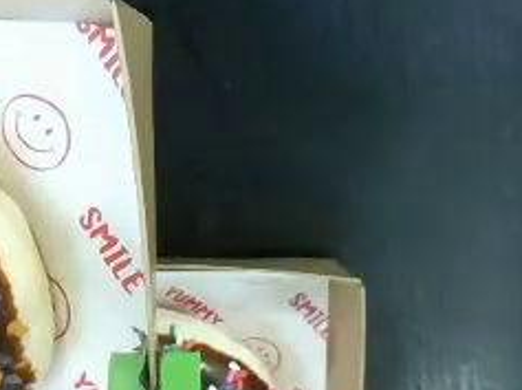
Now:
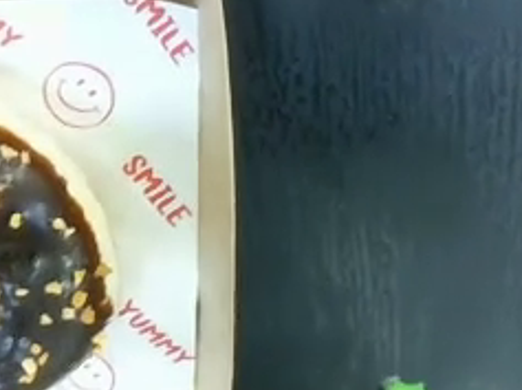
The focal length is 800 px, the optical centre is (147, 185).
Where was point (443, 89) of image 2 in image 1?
out of view
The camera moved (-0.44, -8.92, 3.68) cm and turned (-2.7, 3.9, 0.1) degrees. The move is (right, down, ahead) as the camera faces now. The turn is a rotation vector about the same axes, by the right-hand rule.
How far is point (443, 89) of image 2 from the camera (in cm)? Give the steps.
Match in image 1: out of view, so can't triangulate
Depth ≈ 18.5 cm
